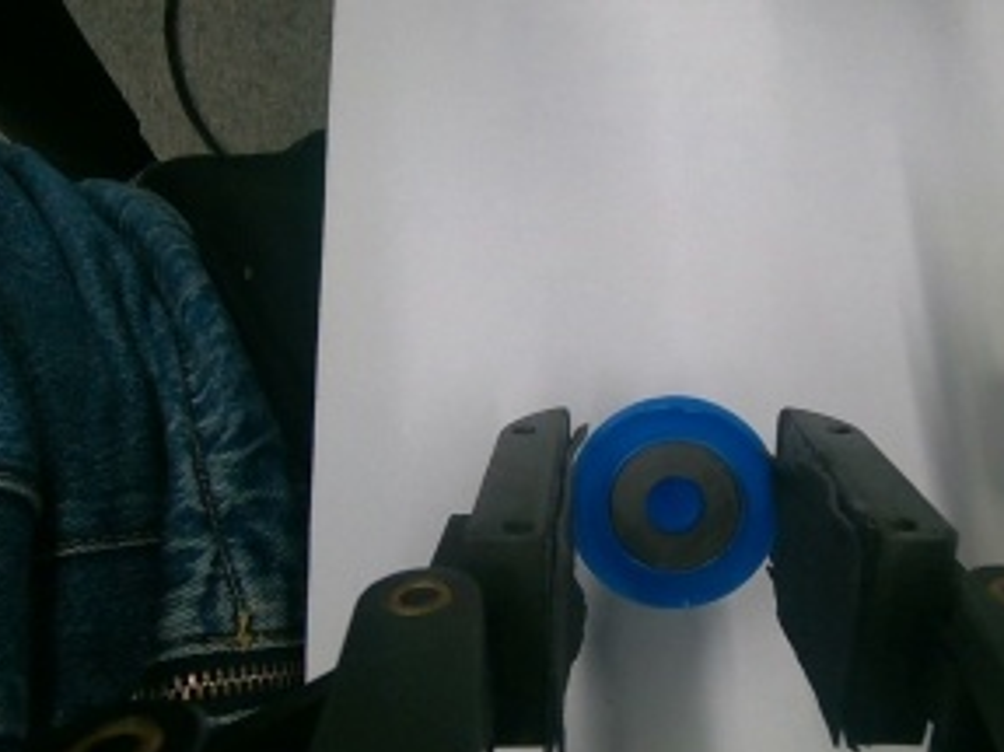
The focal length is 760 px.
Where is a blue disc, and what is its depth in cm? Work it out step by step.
Location: (673, 473)
Endpoints: (673, 396), (673, 606)
Span in the image = 606 - 396 = 210 px
Physical span ≈ 2.4 cm
Depth = focal length × physical span / span in the image = 760 × 2.4 / 210 = 8.7 cm
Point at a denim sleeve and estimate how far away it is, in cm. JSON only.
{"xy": [85, 526], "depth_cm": 16.6}
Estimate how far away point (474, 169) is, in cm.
14.0
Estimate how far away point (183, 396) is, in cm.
18.9
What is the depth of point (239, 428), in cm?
18.6
